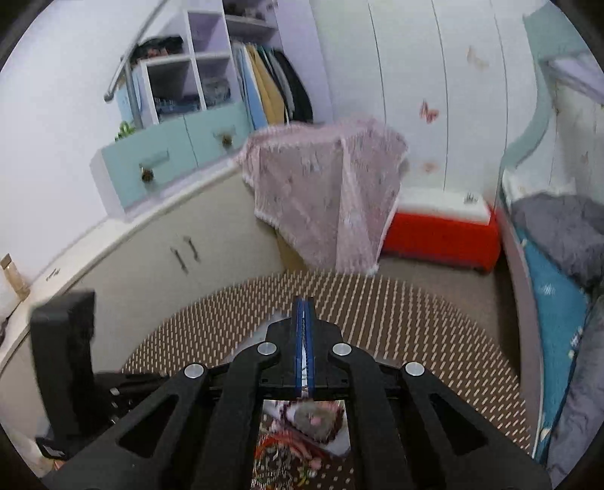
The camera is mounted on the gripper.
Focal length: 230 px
<question>What's the distance to the point at (333, 370) from the camera position, in inches?</question>
<answer>2.8 inches</answer>
<question>camera to the point at (225, 227) distance pls
I need it in inches.</question>
<answer>36.6 inches</answer>
<question>Tell me which of the point at (234, 279) and the point at (344, 189) is more distant from the lens.</question>
<answer>the point at (234, 279)</answer>
<question>What's the depth of the point at (281, 365) in this frame, in inches?</question>
<answer>2.9 inches</answer>
